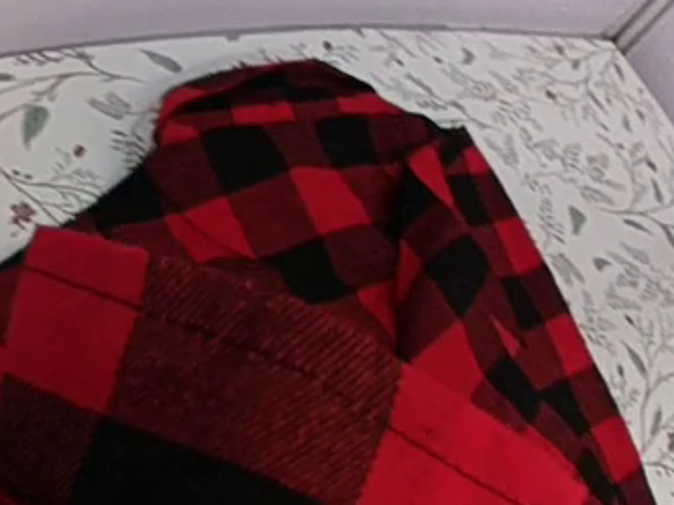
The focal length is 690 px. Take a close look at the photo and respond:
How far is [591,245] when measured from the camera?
51.8cm

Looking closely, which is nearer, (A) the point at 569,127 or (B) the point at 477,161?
(B) the point at 477,161

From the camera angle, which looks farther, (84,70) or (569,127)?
(569,127)

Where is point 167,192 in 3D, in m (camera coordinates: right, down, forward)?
(-0.088, -0.032, 0.356)

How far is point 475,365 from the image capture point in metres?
0.379

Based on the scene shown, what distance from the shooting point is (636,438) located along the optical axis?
439 millimetres

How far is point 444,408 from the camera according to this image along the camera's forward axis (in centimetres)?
9.2

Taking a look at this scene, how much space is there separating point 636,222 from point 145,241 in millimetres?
423

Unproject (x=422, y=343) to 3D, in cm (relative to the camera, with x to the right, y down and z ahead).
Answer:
(4.5, 4.7, 36.1)

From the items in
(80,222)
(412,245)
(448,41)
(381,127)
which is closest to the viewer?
(80,222)

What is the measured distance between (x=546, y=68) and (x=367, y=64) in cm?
21.8

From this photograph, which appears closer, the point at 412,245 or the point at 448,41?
the point at 412,245

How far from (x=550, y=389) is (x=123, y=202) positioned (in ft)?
0.893

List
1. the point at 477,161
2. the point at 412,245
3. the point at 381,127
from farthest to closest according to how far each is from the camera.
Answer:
the point at 477,161 → the point at 381,127 → the point at 412,245

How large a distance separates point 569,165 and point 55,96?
0.401 metres

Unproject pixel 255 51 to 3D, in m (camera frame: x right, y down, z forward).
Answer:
(-0.054, -0.139, 0.465)

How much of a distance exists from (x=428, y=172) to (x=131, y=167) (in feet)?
0.594

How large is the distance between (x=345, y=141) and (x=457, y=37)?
225mm

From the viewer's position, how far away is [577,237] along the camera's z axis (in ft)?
1.689

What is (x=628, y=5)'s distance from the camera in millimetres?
731

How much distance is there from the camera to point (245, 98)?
1.328 feet

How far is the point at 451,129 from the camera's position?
474mm

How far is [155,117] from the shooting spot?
398 mm
